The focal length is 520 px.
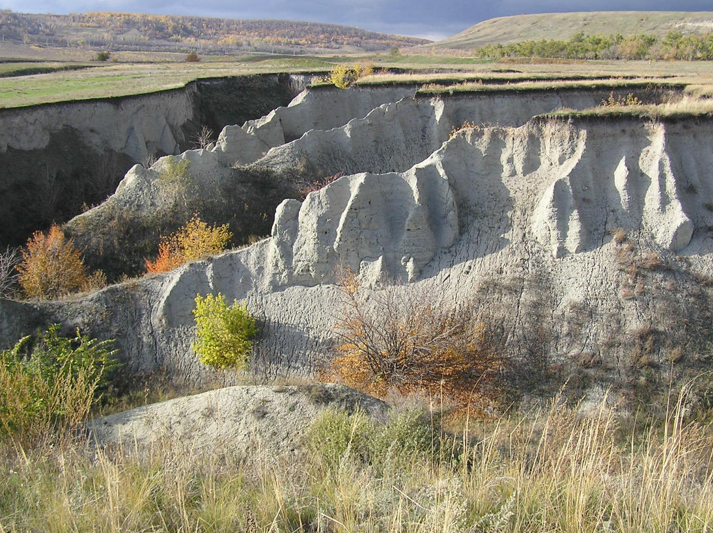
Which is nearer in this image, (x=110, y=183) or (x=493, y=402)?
(x=493, y=402)

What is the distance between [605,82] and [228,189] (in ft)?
68.2

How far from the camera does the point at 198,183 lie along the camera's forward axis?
26569 millimetres

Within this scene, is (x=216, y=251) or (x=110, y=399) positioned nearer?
(x=110, y=399)

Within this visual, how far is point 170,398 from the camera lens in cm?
1514

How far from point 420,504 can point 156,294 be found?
15.5 meters

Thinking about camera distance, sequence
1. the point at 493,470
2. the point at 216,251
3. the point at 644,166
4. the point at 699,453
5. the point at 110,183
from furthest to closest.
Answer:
the point at 110,183 > the point at 216,251 > the point at 644,166 > the point at 699,453 > the point at 493,470

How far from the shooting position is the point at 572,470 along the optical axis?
4.81m

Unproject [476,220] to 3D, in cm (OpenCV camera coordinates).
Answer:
(419, -158, 1783)

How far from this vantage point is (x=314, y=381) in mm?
14511

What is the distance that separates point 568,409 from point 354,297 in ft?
23.8

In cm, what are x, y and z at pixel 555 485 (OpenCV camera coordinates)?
(182, 201, 465)

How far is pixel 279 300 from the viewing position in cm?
1781

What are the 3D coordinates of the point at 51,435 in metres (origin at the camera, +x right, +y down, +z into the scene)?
(-4.15, 2.30, 7.08)

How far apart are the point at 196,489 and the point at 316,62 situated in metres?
63.0

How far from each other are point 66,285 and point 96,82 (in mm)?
30483

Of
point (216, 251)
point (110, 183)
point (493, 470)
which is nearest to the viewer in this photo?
point (493, 470)

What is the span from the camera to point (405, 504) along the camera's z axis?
4678 mm

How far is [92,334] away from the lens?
17288mm

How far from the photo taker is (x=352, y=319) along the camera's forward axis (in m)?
16.2

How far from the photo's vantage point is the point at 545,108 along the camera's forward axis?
27.8 m

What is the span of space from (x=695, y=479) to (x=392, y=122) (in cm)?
2625

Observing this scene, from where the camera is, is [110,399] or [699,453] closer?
[699,453]
